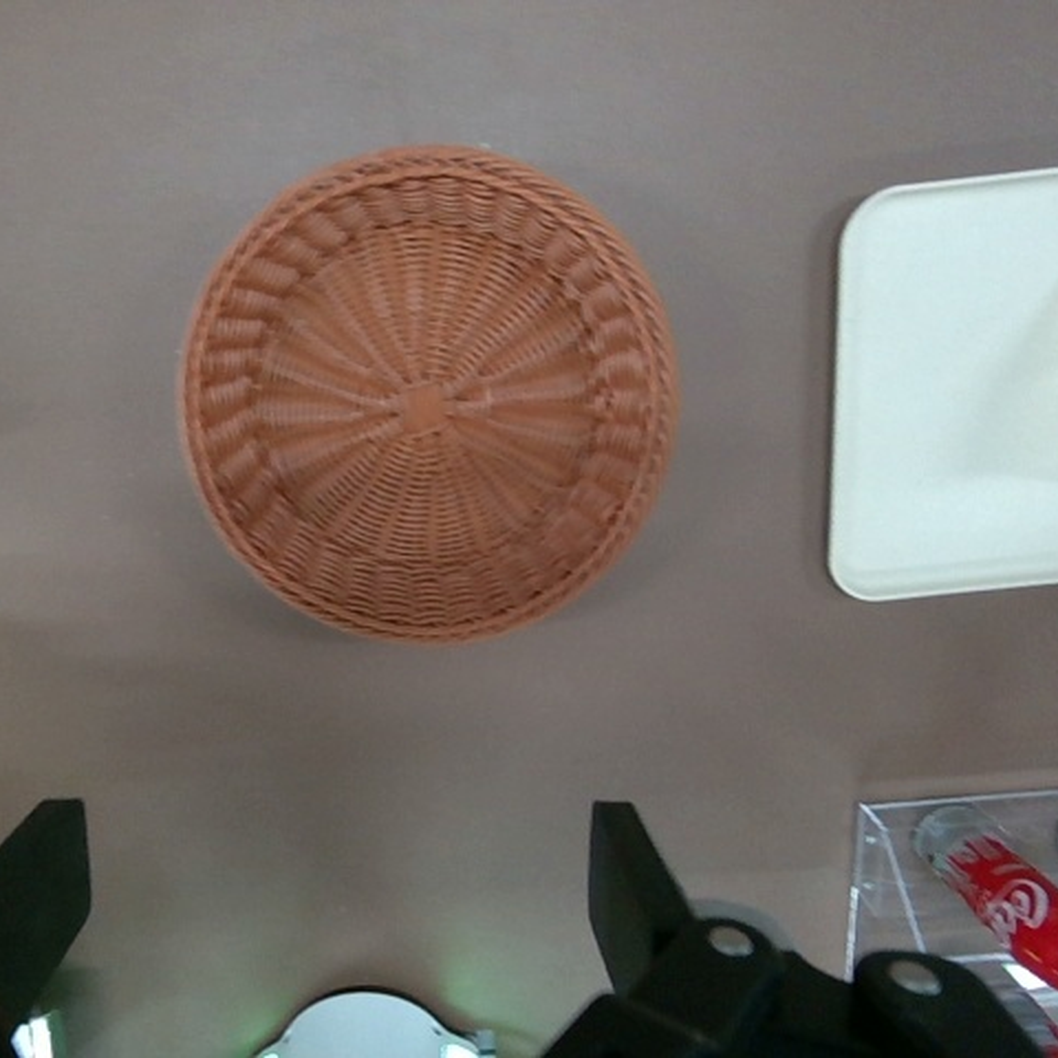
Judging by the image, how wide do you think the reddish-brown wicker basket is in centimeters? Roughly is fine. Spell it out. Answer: Twenty-nine centimetres
